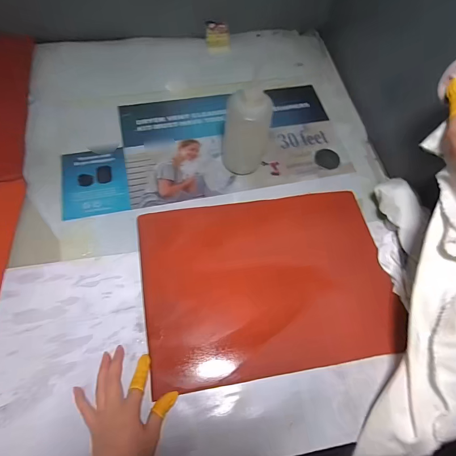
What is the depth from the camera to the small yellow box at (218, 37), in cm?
76.2
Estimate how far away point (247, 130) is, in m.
0.507
